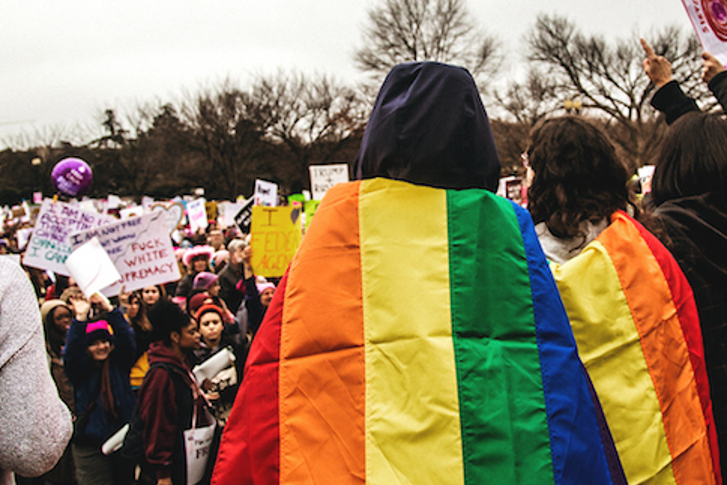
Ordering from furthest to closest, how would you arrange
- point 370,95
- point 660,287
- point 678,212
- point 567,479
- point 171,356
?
point 370,95 > point 171,356 > point 678,212 > point 660,287 > point 567,479

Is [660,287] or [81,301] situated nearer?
[660,287]

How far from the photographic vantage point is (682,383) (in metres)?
2.01

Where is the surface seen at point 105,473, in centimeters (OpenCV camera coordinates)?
(-160, 143, 519)

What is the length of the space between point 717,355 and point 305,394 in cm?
142

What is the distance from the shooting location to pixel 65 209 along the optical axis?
24.6ft

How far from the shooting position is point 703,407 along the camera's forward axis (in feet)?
6.82

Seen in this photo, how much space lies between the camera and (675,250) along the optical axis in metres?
2.46

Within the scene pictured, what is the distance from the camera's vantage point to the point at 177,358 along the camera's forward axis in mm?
4856

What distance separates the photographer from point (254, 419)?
68.5 inches

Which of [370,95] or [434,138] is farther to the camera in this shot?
[370,95]

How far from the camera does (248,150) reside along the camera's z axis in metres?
39.7

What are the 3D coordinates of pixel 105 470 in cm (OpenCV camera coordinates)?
(-160, 142, 520)

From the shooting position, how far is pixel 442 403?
5.40ft

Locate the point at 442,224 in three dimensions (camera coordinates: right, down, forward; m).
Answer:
(0.18, -0.04, 1.79)

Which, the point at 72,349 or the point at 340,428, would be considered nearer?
the point at 340,428

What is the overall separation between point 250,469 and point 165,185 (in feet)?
133

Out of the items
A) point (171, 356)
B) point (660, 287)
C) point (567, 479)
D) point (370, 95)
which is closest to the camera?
point (567, 479)

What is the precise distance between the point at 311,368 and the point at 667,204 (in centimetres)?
147

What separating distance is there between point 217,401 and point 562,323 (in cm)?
353

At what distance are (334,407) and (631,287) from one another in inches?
32.5

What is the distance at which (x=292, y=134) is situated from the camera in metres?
40.0

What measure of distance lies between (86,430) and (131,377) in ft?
1.37
